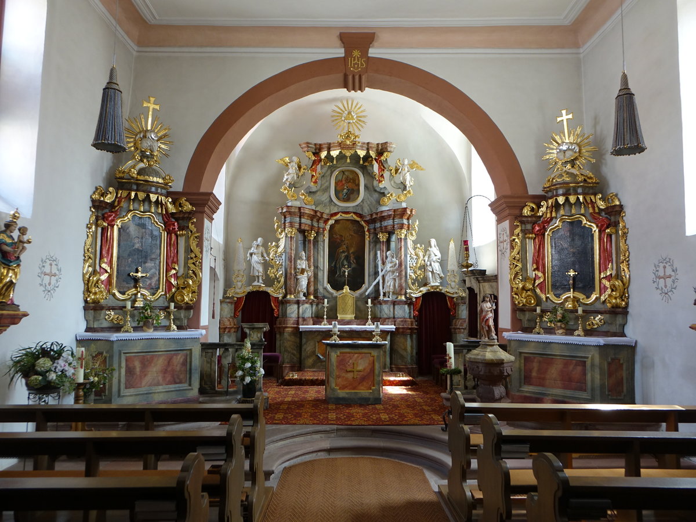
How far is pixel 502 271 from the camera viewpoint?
8.38m

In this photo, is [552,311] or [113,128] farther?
[552,311]

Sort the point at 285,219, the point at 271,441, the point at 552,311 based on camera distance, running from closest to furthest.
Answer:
1. the point at 271,441
2. the point at 552,311
3. the point at 285,219

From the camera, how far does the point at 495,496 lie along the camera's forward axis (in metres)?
3.42

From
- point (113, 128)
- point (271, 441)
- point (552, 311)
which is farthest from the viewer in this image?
point (552, 311)

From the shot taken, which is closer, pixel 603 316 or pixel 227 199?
pixel 603 316

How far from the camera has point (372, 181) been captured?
14180 millimetres

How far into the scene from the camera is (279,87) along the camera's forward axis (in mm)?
8617

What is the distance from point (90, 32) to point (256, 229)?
8395mm

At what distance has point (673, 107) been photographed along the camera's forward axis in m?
6.14

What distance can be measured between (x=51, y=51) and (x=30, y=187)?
5.74ft

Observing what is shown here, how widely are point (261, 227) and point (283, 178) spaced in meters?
1.63

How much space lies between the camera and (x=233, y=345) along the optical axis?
8.10m

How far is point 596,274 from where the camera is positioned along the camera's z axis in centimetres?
733

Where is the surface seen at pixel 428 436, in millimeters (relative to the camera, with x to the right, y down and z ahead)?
(1049, 2274, 6469)

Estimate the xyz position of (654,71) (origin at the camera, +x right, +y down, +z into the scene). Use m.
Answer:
(4.00, -2.47, 6.51)

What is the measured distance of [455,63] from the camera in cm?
868

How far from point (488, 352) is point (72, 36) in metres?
7.03

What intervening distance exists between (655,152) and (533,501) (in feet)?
17.9

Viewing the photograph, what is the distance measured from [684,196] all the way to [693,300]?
1234 millimetres

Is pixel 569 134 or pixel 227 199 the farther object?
pixel 227 199

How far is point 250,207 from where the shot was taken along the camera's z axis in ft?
49.5

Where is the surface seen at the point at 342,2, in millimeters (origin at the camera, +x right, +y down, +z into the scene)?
(-86, -4050, 7805)
